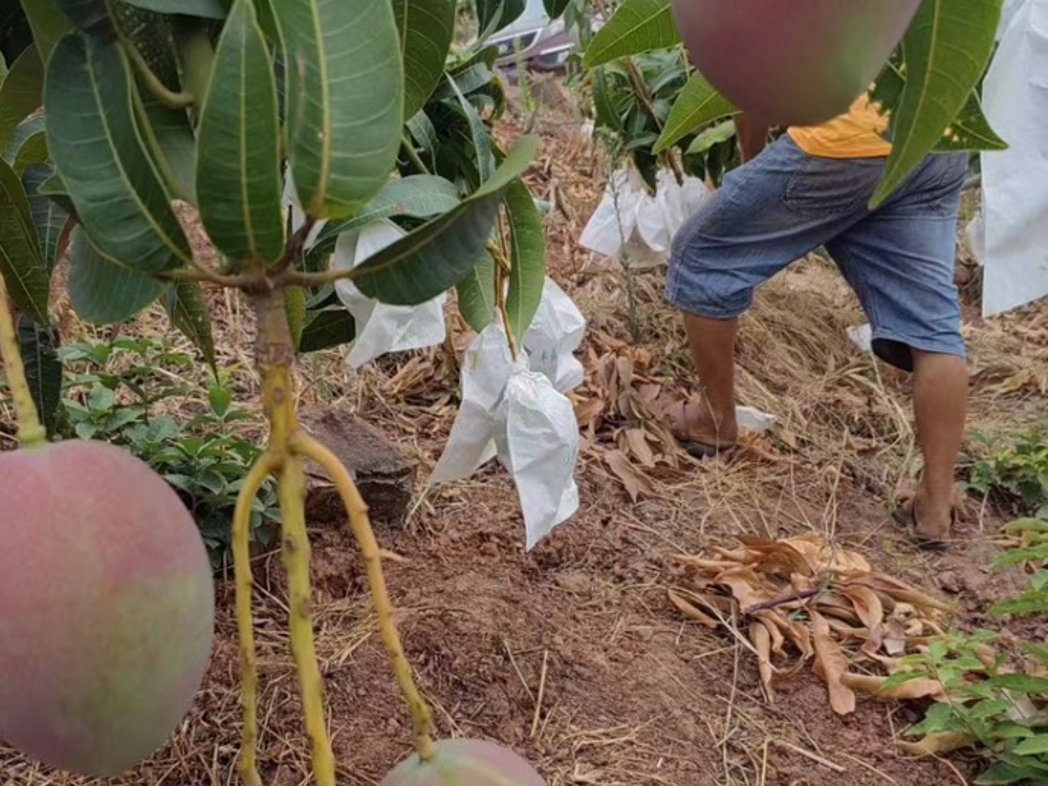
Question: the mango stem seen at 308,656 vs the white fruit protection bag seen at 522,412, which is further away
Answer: the white fruit protection bag

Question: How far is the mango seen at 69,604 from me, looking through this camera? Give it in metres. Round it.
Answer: 0.74 m

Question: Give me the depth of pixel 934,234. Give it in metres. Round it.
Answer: 2.71 m

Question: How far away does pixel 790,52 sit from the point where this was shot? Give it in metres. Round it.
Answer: 0.74 m

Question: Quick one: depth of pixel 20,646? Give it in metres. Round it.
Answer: 0.74 m

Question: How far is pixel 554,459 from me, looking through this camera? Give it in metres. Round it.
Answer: 1.85 m

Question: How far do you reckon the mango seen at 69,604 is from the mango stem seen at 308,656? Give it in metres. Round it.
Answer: 0.10 m

